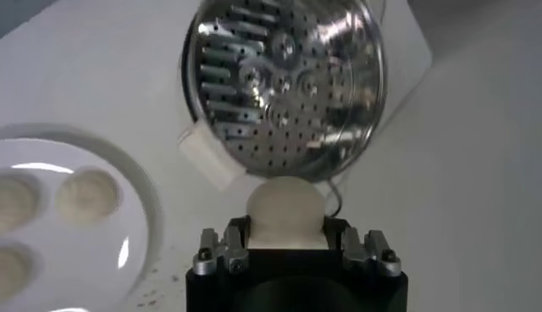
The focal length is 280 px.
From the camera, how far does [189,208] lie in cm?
52.1

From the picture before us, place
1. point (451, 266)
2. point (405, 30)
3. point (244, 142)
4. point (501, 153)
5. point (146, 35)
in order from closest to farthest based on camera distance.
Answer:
point (244, 142)
point (146, 35)
point (501, 153)
point (451, 266)
point (405, 30)

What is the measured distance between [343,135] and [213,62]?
22.7 centimetres

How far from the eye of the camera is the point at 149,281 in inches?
19.63

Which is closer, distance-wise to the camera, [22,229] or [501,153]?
[22,229]

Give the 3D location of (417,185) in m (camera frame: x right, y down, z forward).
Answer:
(0.346, 0.062, 0.673)

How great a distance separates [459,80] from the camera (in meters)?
0.674

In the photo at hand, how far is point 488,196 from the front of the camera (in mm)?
579

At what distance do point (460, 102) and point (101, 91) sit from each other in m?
0.725

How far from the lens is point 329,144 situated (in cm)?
45.6

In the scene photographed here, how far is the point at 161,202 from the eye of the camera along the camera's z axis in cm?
50.0

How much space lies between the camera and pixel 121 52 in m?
0.459

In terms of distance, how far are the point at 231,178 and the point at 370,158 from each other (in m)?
0.438

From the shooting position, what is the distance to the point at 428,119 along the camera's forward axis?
66.0 centimetres

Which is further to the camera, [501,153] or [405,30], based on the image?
[405,30]

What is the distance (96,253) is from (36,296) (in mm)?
96

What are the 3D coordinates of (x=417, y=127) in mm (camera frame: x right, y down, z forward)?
(344, -76, 673)

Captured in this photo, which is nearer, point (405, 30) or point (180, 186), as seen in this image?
point (180, 186)

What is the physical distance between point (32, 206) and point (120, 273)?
168 mm

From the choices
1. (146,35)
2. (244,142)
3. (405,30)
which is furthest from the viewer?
(405,30)

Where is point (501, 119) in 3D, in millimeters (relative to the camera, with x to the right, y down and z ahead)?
(455, -79, 556)

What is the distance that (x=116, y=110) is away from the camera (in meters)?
0.461

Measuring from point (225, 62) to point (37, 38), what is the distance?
0.288 m
